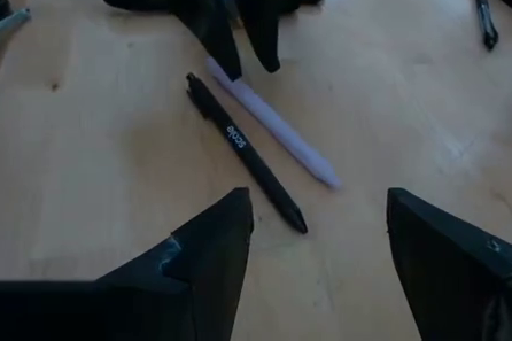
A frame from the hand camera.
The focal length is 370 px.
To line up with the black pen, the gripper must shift left.
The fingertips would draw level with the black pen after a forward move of 10.9 cm.
